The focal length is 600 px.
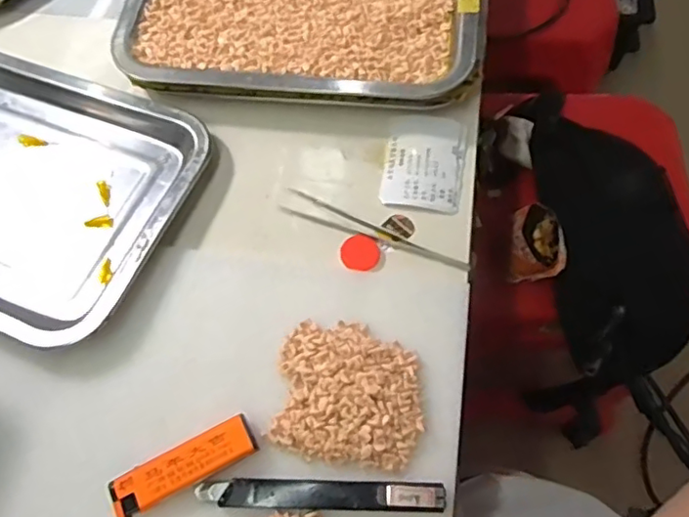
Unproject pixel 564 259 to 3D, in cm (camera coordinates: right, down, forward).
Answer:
(22.5, 0.1, 60.7)

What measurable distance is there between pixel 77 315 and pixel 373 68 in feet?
0.833

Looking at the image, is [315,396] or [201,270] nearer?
[315,396]

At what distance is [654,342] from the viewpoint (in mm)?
550

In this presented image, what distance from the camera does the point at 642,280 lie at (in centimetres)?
55.9

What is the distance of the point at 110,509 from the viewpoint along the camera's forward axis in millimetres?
331

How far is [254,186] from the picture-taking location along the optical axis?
413 mm

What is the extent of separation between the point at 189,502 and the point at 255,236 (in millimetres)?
164

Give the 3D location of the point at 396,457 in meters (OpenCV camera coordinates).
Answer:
(0.029, 0.110, 0.333)

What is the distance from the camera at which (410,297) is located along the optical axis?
14.92 inches

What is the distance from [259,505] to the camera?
1.086 ft

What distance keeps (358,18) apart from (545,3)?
0.481m

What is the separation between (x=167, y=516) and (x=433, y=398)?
0.160 metres

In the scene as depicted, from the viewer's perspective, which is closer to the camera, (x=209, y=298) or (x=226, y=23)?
(x=209, y=298)

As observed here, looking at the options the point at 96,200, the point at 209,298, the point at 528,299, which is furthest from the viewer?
the point at 528,299

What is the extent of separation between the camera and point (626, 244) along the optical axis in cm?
56.5

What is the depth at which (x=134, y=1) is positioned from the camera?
46.2cm

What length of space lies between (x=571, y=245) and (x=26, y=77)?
0.507 metres

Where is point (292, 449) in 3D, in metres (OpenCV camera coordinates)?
(-0.028, 0.106, 0.338)

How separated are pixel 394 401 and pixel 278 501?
8.3 centimetres

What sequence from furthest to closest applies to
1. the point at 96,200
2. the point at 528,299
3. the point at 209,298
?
the point at 528,299 → the point at 96,200 → the point at 209,298

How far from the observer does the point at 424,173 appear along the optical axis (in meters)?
0.412

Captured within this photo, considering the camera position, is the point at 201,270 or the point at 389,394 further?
the point at 201,270
